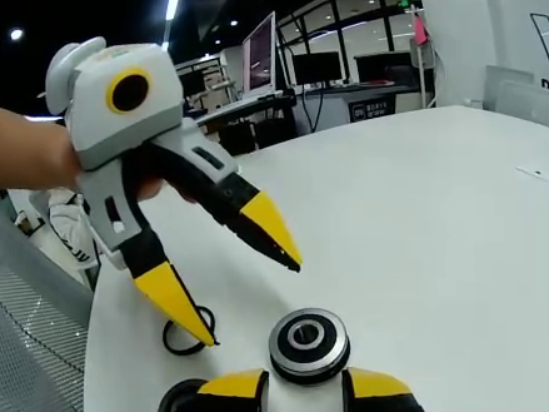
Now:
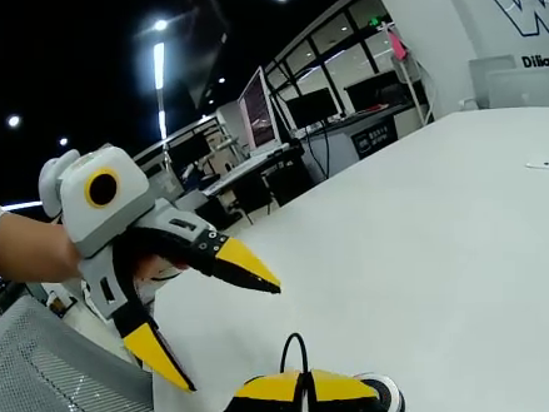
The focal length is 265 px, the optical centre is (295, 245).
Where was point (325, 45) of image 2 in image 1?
[347, 13]
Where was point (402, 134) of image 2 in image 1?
[401, 110]
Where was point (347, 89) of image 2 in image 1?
[357, 58]
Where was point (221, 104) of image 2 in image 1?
[227, 46]
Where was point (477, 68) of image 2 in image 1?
[493, 73]
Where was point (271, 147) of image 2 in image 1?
[264, 91]
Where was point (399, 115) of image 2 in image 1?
[402, 96]
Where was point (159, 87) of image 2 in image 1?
[169, 17]
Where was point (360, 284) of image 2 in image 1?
[320, 233]
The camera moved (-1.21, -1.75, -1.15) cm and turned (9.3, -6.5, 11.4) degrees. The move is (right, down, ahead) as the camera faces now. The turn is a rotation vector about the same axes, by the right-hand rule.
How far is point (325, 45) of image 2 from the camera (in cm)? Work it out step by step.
In image 1: (347, 13)
Lens distortion: too large to triangulate
Estimated depth ≈ 336.0 cm
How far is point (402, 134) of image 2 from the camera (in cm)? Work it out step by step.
In image 1: (401, 110)
Lens distortion: too large to triangulate
Estimated depth ≈ 211.8 cm
